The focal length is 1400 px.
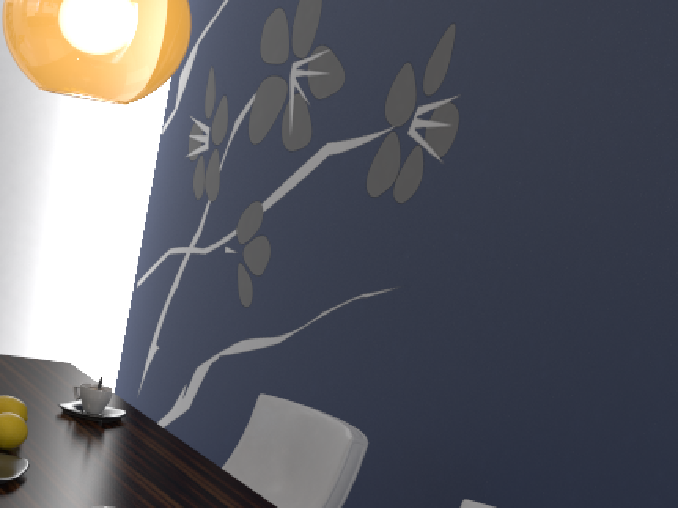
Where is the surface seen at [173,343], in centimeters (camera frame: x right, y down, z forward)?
(-70, 38, 595)

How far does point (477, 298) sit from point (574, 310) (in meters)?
0.43

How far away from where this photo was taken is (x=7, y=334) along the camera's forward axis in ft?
21.4

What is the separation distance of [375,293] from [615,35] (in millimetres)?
1267

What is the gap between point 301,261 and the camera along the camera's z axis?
503 cm

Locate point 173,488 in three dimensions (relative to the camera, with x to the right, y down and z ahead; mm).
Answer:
(-336, 475, 2853)

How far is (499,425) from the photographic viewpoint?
3.90 m

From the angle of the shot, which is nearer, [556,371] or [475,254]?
[556,371]

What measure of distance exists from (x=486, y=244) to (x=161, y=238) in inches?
98.7

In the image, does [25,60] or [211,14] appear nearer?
[25,60]

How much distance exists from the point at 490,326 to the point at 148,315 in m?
2.59

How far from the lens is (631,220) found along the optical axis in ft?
11.6

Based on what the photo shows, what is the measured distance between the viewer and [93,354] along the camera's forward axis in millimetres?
6741

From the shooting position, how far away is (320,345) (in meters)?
4.83

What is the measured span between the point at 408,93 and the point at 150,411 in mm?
2213

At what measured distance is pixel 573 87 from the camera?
3.80 meters

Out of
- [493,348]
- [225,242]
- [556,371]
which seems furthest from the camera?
[225,242]

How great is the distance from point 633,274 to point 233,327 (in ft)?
7.40

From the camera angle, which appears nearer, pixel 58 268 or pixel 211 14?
pixel 211 14

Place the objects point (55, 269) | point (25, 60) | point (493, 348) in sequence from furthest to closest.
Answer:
point (55, 269) → point (493, 348) → point (25, 60)

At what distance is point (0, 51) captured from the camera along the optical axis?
633 cm

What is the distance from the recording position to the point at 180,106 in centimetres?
627

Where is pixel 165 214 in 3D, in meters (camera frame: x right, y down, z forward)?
(-0.78, -0.17, 6.24)
